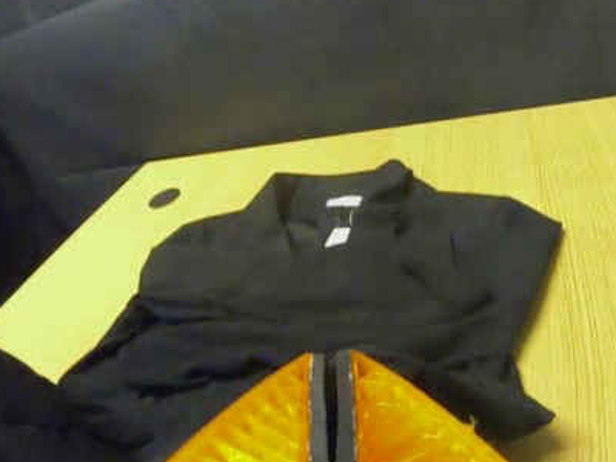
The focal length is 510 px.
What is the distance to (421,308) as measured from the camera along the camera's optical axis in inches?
16.09

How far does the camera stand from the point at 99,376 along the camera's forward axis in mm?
446

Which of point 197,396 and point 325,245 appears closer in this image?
point 197,396

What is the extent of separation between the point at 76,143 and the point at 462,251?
882 millimetres

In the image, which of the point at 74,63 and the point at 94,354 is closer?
the point at 94,354

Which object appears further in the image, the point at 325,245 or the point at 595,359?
the point at 325,245

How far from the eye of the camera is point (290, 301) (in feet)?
1.558

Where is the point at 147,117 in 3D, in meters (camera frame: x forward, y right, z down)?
(0.911, -0.307, -0.241)

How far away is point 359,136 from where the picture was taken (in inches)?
30.23

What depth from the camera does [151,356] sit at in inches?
17.83

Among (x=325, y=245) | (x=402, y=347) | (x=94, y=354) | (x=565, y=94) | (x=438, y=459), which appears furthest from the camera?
(x=565, y=94)

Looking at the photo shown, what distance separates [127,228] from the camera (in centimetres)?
73.6

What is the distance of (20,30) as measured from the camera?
2.775ft

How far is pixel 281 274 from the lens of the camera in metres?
0.515

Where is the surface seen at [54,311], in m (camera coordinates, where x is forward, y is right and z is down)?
(0.583, -0.321, 0.122)

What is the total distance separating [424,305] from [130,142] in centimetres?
76.4

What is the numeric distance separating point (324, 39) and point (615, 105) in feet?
1.452

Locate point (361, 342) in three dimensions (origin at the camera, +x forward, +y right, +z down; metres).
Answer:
(0.396, 0.042, 0.101)

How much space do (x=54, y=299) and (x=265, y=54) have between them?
52.4 cm

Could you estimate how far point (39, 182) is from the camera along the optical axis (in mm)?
1130

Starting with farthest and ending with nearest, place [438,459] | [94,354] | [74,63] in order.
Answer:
[74,63] > [94,354] > [438,459]

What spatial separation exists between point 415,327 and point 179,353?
0.708 ft

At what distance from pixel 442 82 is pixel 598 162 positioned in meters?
0.288
